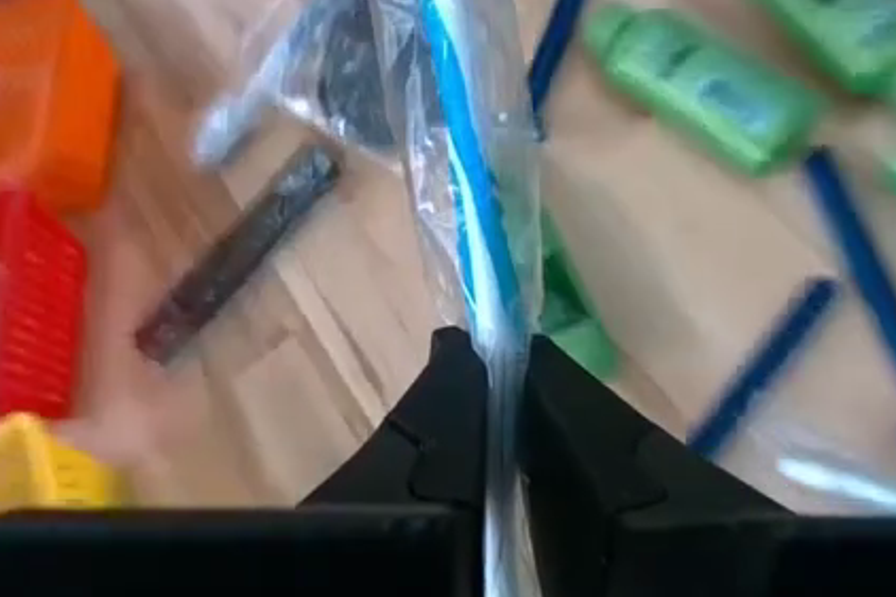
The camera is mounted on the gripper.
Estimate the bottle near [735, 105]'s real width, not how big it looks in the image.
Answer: Around 3.7 centimeters across.
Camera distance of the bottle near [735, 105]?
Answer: About 26.4 centimeters.
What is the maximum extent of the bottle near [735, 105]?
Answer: Probably 10.2 centimeters.
